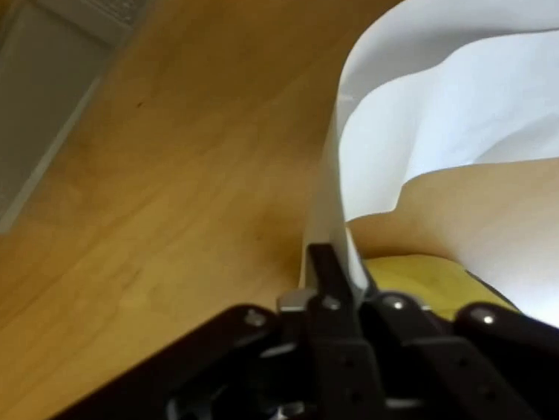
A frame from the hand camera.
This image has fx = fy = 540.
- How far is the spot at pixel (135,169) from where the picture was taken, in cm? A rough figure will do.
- The spot at pixel (135,169) sits about 24 cm away.
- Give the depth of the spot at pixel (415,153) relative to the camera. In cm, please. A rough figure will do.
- The camera is 28 cm from the spot at pixel (415,153).
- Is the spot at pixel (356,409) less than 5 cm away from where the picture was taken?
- no
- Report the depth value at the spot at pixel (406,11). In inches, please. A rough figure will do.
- I'd say 10 in.
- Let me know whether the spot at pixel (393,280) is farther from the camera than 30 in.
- no
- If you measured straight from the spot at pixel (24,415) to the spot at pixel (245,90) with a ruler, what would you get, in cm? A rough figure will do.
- It's about 22 cm.
